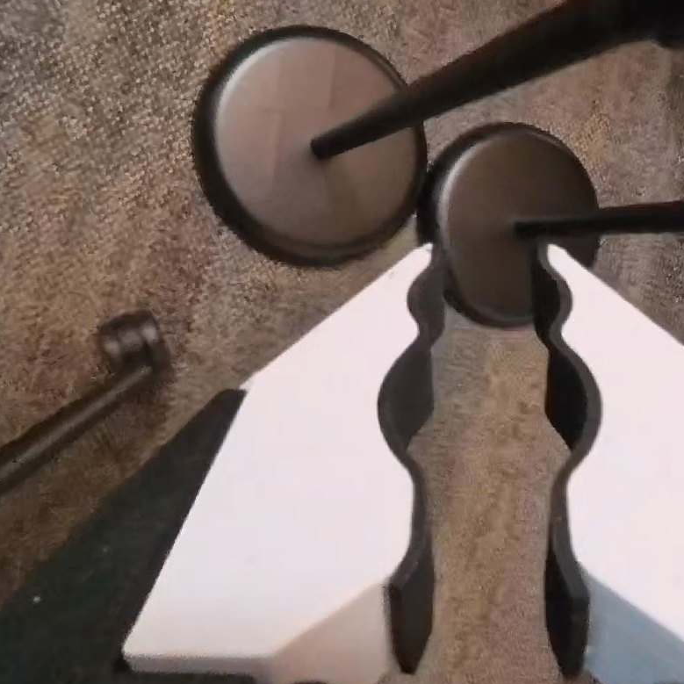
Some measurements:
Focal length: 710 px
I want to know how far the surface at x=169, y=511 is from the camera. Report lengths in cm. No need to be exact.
about 8 cm
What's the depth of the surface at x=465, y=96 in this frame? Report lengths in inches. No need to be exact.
about 16 in
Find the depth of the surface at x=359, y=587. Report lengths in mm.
about 71 mm
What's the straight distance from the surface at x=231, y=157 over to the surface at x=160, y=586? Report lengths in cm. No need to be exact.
about 69 cm
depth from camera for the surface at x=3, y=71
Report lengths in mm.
about 697 mm
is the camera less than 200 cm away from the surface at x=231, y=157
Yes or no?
yes
